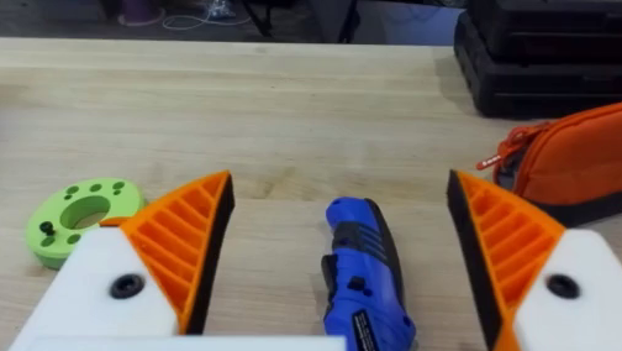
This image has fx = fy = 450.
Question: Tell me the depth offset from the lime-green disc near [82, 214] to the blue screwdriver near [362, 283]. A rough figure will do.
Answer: -11 cm

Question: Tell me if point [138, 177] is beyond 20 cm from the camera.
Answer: yes

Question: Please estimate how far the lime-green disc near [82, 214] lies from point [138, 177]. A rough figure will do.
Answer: 6 cm

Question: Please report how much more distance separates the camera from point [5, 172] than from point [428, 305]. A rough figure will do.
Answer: 13 cm

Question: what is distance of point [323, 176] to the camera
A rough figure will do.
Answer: 43 cm

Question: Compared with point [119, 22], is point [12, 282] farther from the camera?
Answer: no

